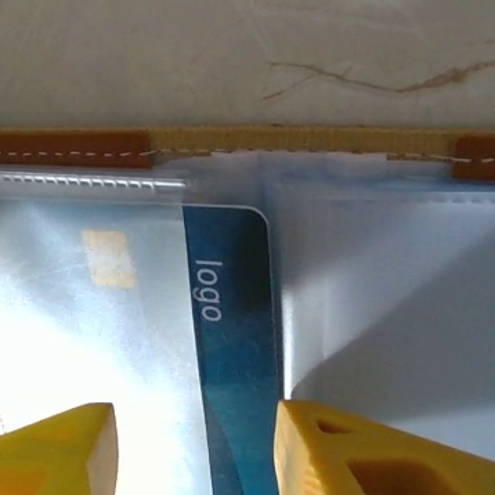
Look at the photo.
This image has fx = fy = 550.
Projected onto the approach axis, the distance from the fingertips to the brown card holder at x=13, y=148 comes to 2.0 cm.
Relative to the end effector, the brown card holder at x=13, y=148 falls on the left.
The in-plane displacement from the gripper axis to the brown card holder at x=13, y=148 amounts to 3.1 cm to the left and 4.4 cm up.
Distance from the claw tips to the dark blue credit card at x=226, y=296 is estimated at 2.6 cm.
